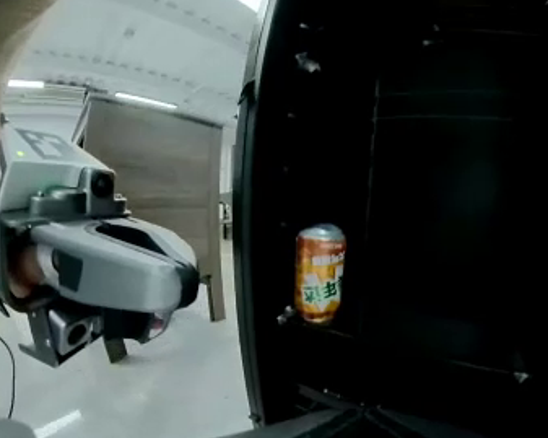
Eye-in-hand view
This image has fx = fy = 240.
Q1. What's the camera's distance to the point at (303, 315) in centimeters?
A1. about 29.4 cm

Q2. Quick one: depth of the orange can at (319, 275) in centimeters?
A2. about 28.0 cm

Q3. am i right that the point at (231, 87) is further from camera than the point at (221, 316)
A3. yes

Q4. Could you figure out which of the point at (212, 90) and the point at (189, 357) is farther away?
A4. the point at (212, 90)

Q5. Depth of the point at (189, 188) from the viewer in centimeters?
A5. about 94.3 cm

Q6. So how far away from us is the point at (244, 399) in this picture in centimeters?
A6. about 47.7 cm

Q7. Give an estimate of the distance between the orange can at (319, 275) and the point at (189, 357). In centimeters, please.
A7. about 60.8 cm

